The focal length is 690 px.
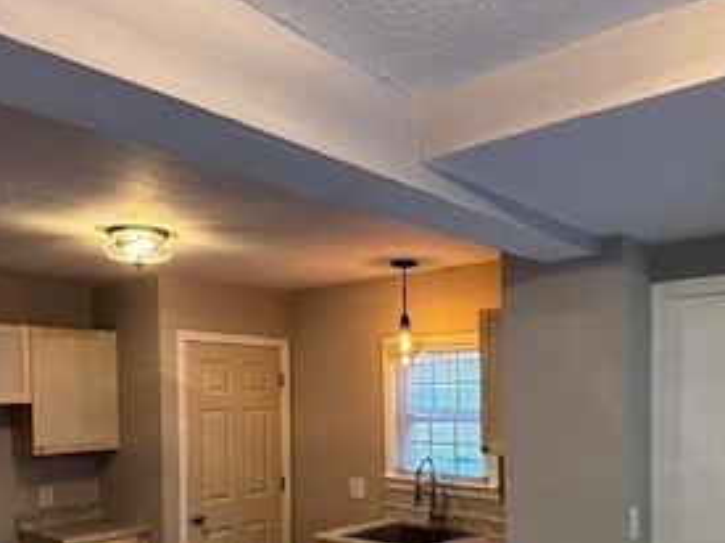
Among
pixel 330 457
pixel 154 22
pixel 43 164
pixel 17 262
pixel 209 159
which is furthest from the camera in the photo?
pixel 330 457

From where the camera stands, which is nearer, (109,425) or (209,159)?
(209,159)

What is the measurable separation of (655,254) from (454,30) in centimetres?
151

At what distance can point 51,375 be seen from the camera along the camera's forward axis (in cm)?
415

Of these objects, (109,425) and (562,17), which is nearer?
(562,17)

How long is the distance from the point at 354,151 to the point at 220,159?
0.27 metres

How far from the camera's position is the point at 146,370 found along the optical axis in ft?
13.9

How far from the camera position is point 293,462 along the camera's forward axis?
4768 mm

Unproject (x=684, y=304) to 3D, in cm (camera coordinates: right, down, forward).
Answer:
(117, 13, 246)

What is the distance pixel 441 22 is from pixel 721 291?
5.18 ft

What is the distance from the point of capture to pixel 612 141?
1554mm

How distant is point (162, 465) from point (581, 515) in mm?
2648

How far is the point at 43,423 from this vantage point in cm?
408

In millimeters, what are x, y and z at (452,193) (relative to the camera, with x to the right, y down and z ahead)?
(229, -176, 1783)

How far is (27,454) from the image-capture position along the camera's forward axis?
4191mm

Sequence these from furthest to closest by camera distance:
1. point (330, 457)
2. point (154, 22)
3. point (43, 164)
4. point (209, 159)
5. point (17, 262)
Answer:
point (330, 457) > point (17, 262) > point (43, 164) > point (209, 159) > point (154, 22)

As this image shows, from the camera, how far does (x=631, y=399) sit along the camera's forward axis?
2334 millimetres

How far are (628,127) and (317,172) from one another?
653 millimetres

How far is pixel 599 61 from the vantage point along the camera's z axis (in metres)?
1.41

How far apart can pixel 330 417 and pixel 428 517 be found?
40.6 inches

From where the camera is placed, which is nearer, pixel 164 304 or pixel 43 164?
pixel 43 164

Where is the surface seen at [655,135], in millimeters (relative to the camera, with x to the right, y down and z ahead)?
(628, -274, 1522)

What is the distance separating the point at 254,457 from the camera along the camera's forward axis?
15.0 feet
